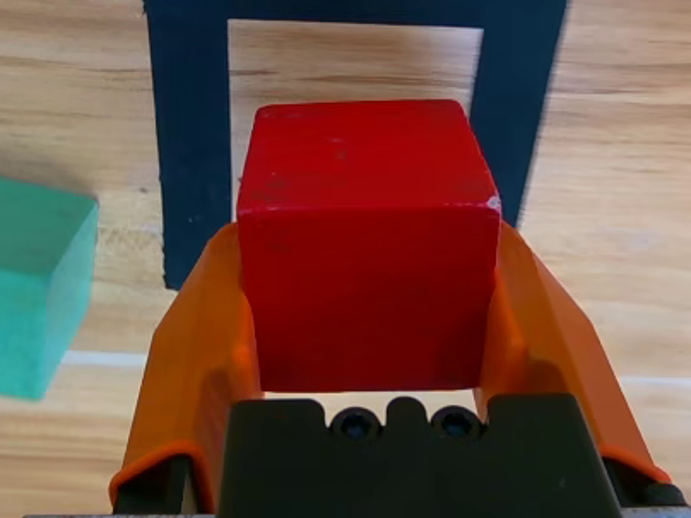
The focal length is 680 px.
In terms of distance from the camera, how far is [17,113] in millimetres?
172

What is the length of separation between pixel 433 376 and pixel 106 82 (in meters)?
0.112

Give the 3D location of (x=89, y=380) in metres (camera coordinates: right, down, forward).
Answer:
(-0.085, 0.040, 0.224)

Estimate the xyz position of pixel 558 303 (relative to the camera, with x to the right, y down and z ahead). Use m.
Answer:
(0.033, 0.007, 0.108)

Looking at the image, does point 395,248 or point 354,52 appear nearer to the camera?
point 395,248

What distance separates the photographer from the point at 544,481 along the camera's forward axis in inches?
2.79

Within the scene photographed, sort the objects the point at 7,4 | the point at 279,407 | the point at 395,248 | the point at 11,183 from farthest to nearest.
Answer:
1. the point at 11,183
2. the point at 7,4
3. the point at 395,248
4. the point at 279,407

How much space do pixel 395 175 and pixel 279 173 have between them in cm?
1.9

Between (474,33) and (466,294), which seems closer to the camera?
(466,294)

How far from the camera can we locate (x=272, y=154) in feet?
0.373

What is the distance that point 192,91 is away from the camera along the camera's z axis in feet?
0.557

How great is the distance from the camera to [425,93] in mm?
171

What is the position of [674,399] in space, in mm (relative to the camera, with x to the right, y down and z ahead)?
(110, 46, 232)

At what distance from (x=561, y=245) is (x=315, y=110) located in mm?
101

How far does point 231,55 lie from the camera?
0.540 feet

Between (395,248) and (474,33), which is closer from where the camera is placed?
(395,248)

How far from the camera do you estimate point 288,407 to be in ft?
0.259

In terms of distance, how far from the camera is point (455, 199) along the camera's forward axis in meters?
0.101

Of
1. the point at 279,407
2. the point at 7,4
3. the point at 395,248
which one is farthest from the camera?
the point at 7,4

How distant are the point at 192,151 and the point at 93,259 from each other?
48 mm

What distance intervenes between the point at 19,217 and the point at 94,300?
0.145 ft

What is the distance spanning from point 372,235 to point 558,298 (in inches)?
1.26

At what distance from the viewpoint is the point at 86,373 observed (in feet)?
0.730
